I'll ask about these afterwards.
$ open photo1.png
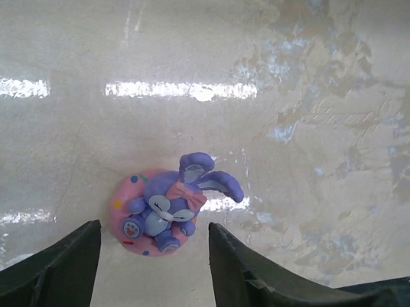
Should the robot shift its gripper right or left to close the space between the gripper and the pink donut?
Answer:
Left.
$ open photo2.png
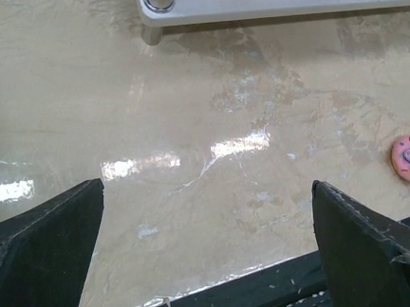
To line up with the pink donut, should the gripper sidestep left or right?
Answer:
Right.
